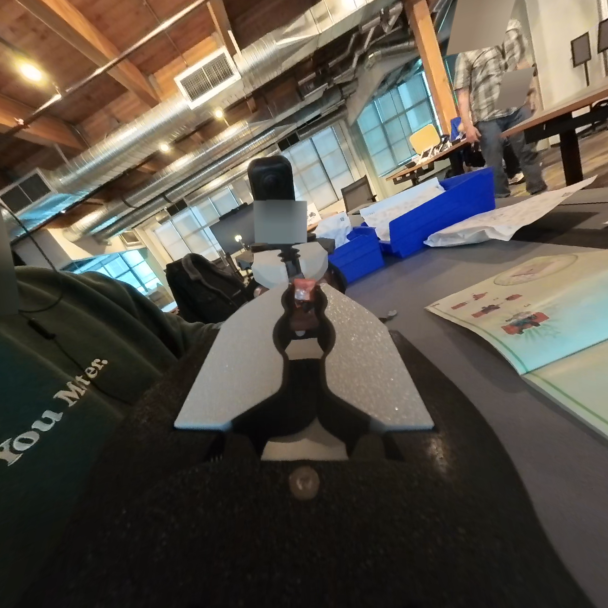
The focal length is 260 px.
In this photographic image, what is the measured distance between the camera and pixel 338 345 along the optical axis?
88 mm

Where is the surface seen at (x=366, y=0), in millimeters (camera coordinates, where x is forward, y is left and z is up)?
(2904, -716, 3459)

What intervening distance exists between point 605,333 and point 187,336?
20.13 inches

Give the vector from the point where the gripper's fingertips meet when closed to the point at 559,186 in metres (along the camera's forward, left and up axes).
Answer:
(2.335, -2.481, 1.128)

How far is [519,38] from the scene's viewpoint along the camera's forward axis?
6.803ft

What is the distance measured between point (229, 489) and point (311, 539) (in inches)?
0.67

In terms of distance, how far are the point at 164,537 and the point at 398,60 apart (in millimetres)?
6395

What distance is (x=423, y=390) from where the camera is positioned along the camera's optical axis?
7.2cm

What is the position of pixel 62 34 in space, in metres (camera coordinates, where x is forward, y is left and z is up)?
(2.139, 2.028, 2.256)

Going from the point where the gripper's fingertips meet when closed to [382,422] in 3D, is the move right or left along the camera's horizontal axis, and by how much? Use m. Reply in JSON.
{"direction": "right", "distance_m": 0.020}

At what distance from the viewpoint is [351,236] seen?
81.3cm

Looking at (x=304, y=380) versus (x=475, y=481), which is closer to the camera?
(x=475, y=481)

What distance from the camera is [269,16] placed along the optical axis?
10.730 feet

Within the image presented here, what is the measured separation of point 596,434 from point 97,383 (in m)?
0.398

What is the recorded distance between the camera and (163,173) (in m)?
4.767

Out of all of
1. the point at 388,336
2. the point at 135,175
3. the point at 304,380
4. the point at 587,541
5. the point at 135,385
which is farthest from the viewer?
the point at 135,175

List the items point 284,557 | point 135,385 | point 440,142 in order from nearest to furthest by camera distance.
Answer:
point 284,557 < point 135,385 < point 440,142

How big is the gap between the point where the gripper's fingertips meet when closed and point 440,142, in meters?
3.663

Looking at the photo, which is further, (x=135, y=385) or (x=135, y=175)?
(x=135, y=175)

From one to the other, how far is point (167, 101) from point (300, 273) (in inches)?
162.36

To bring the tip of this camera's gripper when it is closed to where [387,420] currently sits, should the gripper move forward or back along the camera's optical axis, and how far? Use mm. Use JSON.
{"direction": "back", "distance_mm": 79}

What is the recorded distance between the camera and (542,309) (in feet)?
0.819

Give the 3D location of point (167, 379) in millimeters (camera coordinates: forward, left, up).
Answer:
(75, 40, -22)

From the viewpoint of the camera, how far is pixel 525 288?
0.980ft

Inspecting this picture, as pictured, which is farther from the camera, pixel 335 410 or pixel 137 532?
pixel 335 410

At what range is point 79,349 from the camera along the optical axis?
0.833ft

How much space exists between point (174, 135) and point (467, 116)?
11.367 ft
